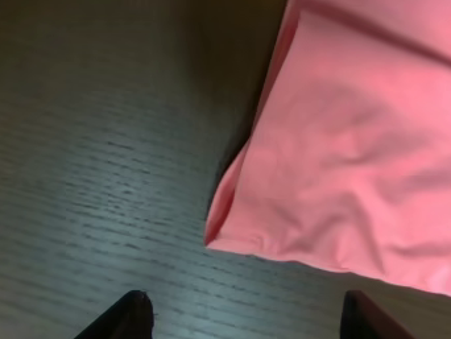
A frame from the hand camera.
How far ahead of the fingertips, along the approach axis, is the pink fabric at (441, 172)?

0.110 m

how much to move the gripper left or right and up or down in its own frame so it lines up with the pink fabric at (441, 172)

Right 0.097 m, then down 0.022 m

